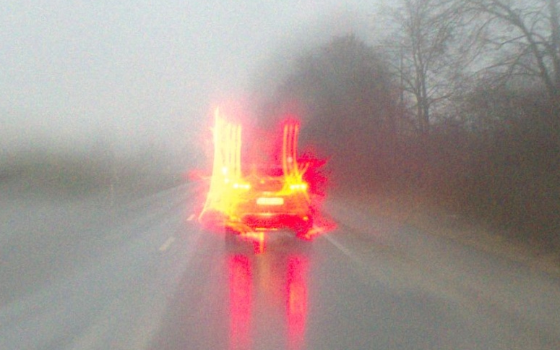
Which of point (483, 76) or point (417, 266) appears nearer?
point (417, 266)

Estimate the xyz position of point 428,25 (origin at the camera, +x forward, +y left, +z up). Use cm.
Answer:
(4191, -532, 512)

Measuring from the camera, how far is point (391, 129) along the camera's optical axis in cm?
5766

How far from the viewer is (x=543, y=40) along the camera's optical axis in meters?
40.1

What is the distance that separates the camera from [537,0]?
129 feet

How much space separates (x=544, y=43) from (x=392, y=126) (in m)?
17.6

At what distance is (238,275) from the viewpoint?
2216 centimetres

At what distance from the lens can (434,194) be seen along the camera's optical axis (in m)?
42.9

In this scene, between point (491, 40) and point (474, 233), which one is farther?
point (491, 40)

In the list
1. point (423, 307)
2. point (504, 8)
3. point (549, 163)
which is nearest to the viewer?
point (423, 307)

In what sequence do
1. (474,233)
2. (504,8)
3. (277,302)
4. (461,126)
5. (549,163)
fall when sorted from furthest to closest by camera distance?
1. (504,8)
2. (461,126)
3. (474,233)
4. (549,163)
5. (277,302)

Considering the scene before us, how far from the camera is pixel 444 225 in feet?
117

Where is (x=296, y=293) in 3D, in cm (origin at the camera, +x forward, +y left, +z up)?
(2209, -32, -214)

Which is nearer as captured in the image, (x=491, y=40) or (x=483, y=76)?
(x=483, y=76)

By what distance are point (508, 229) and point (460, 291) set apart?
14.9m

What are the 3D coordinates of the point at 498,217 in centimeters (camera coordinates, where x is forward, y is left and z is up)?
(3006, -564, -103)

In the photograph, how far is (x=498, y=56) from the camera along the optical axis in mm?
39680

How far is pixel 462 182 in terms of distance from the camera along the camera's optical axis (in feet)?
118

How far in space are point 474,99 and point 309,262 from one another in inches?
752

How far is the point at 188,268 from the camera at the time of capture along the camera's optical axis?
72.0 ft

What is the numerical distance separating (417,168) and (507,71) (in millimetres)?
9429

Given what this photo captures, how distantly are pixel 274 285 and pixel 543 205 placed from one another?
7875 mm

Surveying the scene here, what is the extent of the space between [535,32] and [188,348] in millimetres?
33508
